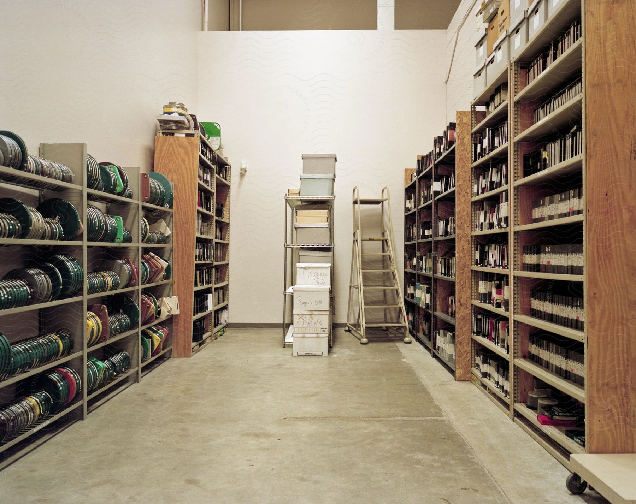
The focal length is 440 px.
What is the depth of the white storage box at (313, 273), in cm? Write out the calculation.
Edge pixels: (296, 273), (330, 274)
Actual size ≈ 37.5 cm
Size in pixels = sqrt((330 - 296)^2 + (274 - 273)^2) = 34 px
Depth = focal length * actual size / size in pixels = 440 * 37.5 / 34 = 485.3 cm
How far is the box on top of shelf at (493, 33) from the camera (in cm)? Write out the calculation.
Edge pixels: (496, 14), (487, 56)
Actual size ≈ 32.6 cm
Size in pixels = sqrt((496 - 487)^2 + (56 - 14)^2) = 43 px
Depth = focal length * actual size / size in pixels = 440 * 32.6 / 43 = 333.6 cm
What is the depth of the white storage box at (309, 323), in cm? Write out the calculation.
Edge pixels: (292, 322), (329, 322)
Actual size ≈ 38.3 cm
Size in pixels = 329 - 292 = 37 px
Depth = focal length * actual size / size in pixels = 440 * 38.3 / 37 = 455.5 cm
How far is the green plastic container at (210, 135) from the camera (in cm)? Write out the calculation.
Edge pixels: (205, 121), (217, 150)
Actual size ≈ 41.1 cm
Size in pixels = sqrt((217 - 205)^2 + (150 - 121)^2) = 31 px
Depth = focal length * actual size / size in pixels = 440 * 41.1 / 31 = 583.4 cm
